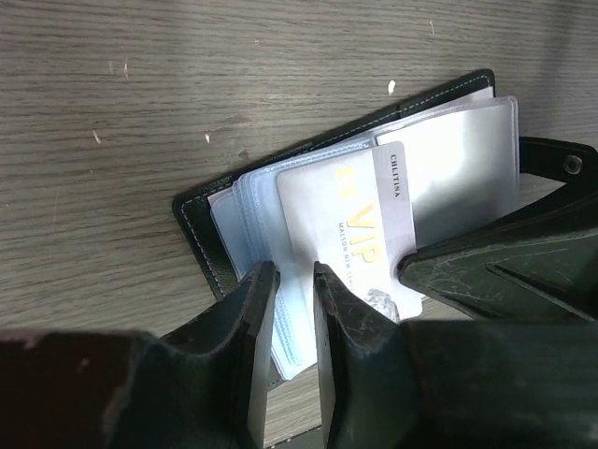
Could you figure out which of the black card holder at (201,224) and the table at (140,94) is farther away?

black card holder

What depth does the camera see the sleeves at (244,210) at, in mm? Number only.

138

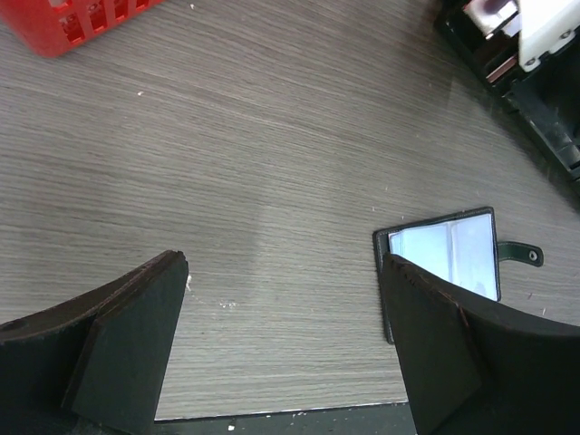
Could you figure out which of the spot at pixel (536,75) and the spot at pixel (45,344) is farther away?

spot at pixel (536,75)

What depth does the camera see the spot at pixel (349,365) at, in mm? Number only.

306

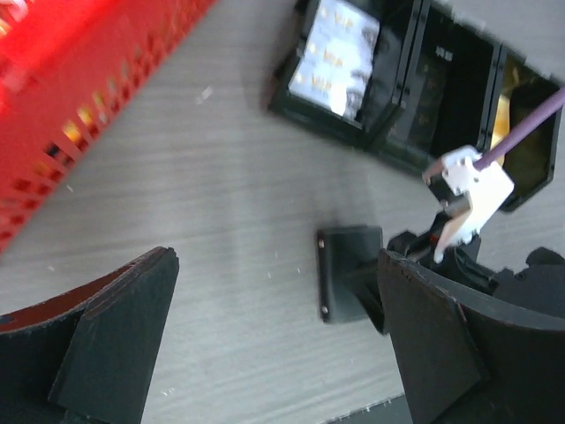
Could you figure out which of the spot at pixel (62,92) and the holder at (349,283) is farther away?

holder at (349,283)

What depth does the camera see the spot at pixel (237,314) at, in mm? Number only.

359

